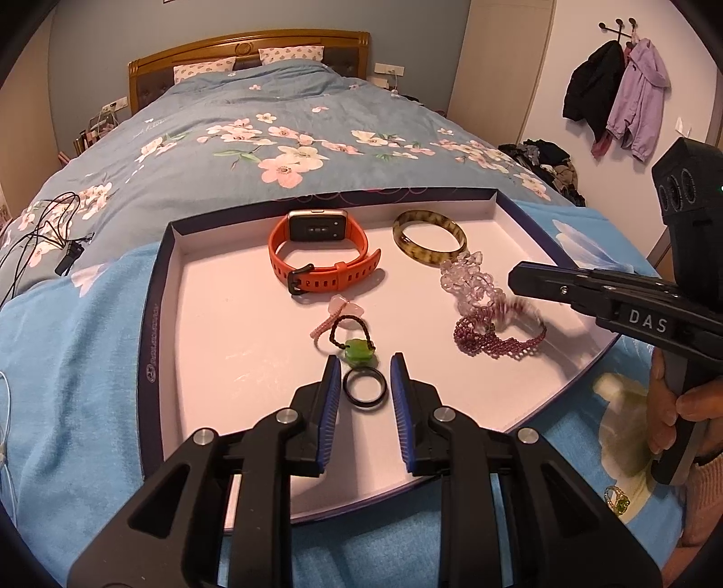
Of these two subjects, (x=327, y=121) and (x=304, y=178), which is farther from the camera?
(x=327, y=121)

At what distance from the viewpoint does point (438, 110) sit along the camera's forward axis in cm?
212.6

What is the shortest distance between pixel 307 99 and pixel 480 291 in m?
1.20

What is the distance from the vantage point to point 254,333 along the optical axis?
0.15 meters

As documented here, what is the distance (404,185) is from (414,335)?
1.082 ft

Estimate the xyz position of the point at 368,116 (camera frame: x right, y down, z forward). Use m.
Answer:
(0.014, -0.609, 0.837)

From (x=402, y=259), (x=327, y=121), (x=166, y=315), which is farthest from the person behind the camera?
(x=327, y=121)

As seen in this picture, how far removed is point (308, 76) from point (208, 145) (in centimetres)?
129.3

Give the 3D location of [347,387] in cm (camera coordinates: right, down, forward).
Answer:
(-0.9, 4.7, 13.3)

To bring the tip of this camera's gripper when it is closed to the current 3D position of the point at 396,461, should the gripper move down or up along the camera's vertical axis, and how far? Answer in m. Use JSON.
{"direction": "down", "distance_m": 0.043}

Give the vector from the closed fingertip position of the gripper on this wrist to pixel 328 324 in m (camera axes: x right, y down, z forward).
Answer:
(-0.018, -0.018, 0.011)

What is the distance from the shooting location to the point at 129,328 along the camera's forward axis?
0.13m

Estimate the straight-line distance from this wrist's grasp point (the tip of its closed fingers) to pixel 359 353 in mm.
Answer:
9

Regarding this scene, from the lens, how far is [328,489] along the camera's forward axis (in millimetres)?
98

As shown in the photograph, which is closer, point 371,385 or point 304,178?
point 371,385

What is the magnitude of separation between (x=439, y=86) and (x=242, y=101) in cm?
191.5

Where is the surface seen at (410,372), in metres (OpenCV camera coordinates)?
(0.024, 0.043, 0.142)

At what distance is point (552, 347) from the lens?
0.16 meters

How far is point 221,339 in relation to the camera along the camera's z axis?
14.0 cm

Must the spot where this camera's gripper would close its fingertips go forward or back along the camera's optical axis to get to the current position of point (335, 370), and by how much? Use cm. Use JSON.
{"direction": "back", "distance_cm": 1.9}

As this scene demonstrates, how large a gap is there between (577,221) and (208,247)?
18.24 inches

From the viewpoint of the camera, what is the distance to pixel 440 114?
7.063ft

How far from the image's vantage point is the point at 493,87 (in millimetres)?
1542

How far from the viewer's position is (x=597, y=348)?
0.16 metres

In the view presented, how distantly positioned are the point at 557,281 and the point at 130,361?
0.828 feet

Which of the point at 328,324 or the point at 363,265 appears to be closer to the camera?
the point at 328,324

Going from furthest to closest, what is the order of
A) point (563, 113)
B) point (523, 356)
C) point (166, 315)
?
1. point (563, 113)
2. point (523, 356)
3. point (166, 315)
